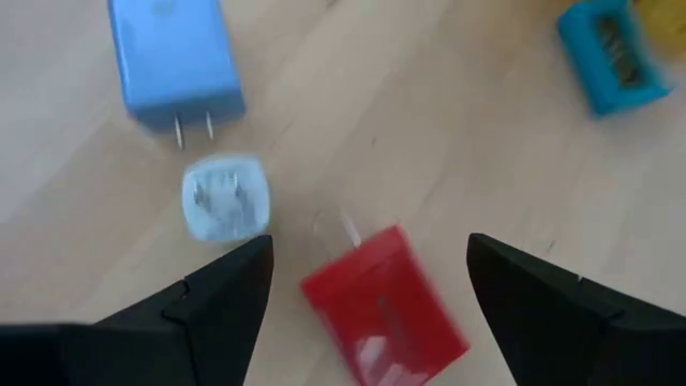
Compute the lateral displacement of the blue charger at (176, 63) from the center of the fingertips.
(1) left 8 centimetres
(2) right 8 centimetres
(1)
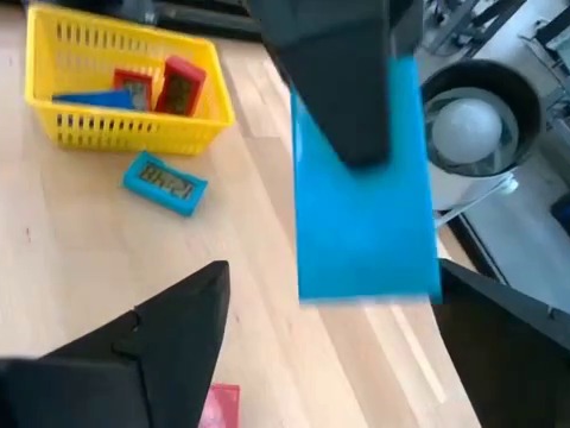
Compute the lateral displacement of the red block from the center of the fingertips.
(1) right 12 centimetres
(2) left 12 centimetres
(2)
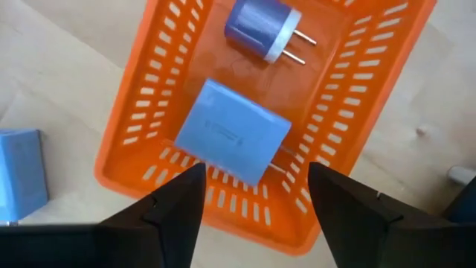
Compute the lateral displacement of the orange tray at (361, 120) from the center of the fingertips.
(1) right 5 centimetres
(2) left 5 centimetres
(1)
